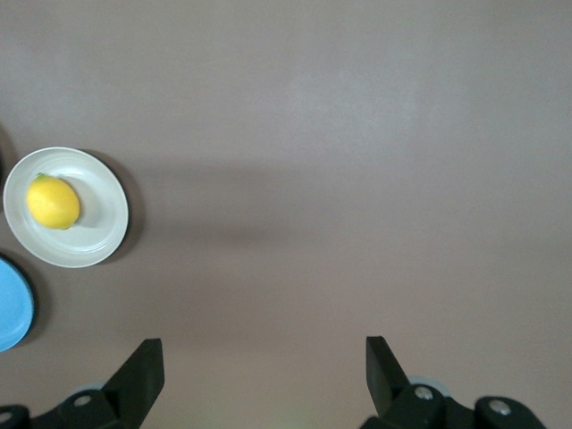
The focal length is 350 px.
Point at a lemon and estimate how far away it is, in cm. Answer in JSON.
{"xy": [54, 201], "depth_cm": 51.5}
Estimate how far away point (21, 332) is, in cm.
60.7
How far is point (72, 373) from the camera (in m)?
0.651
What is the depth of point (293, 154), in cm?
55.2
